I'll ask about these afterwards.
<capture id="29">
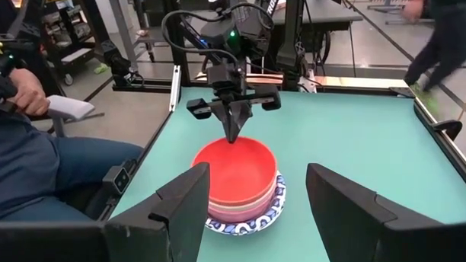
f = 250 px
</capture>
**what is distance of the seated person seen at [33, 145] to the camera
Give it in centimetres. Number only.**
77.9

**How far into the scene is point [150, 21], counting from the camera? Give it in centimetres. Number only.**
328.1

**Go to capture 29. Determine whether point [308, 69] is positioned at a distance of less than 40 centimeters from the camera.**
no

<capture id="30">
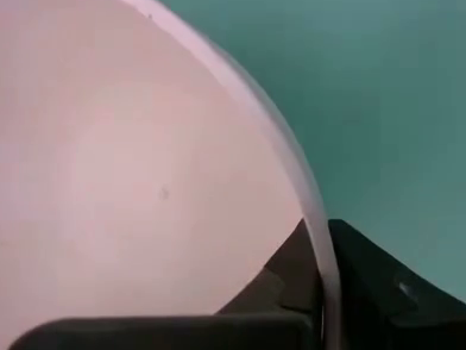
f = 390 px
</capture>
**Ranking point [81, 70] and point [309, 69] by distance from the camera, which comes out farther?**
point [309, 69]

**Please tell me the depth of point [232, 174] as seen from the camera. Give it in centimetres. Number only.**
11.4

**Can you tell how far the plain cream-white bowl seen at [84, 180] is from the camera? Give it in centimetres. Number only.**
14.1

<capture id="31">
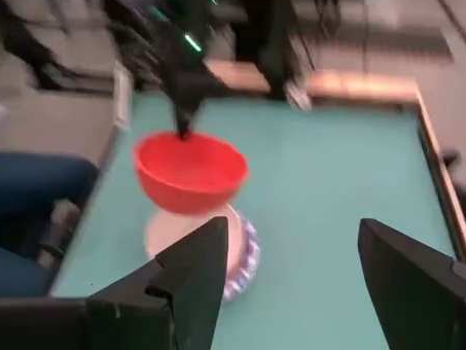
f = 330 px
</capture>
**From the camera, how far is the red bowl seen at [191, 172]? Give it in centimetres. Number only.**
47.9

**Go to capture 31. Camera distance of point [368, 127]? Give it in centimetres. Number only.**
82.4

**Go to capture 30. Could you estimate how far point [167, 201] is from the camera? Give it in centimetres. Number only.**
13.3

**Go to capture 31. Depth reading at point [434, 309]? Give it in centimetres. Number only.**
6.2

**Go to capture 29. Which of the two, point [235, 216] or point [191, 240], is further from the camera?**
point [235, 216]

